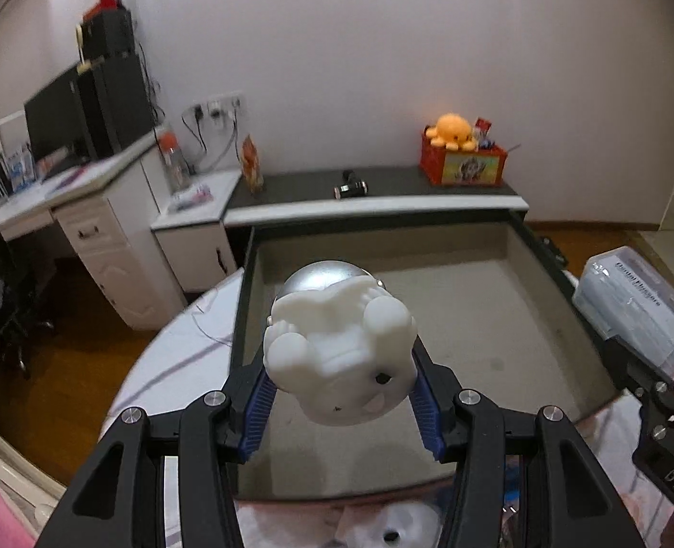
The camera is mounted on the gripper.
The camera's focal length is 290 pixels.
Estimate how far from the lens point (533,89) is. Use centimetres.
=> 95
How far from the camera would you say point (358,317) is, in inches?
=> 3
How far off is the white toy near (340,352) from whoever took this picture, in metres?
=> 0.08
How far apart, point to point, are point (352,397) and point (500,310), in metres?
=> 0.23
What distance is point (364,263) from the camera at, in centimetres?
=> 31
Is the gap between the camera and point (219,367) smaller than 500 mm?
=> Yes
